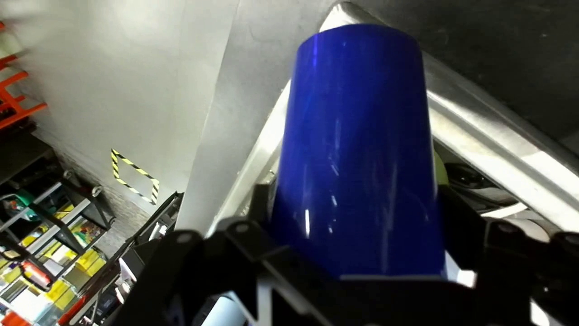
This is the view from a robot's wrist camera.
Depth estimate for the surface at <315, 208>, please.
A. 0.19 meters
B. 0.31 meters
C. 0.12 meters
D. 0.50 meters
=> C.
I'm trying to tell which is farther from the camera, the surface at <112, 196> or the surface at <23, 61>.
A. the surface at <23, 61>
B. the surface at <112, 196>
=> B.
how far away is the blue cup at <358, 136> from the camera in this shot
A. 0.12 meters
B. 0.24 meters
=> A.
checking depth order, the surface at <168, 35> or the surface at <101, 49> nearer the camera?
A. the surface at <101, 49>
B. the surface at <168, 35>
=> B.
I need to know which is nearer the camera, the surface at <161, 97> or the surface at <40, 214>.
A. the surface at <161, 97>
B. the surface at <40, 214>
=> A.
